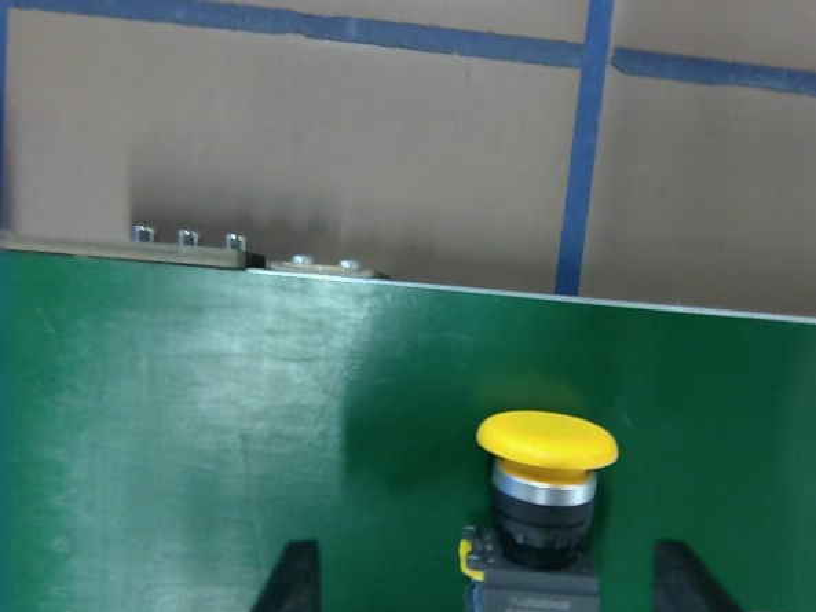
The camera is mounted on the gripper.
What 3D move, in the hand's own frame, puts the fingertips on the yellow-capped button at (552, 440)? Right: 0.8 in, up: 0.9 in and forward: 1.2 in.
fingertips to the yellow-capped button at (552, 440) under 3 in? Yes.
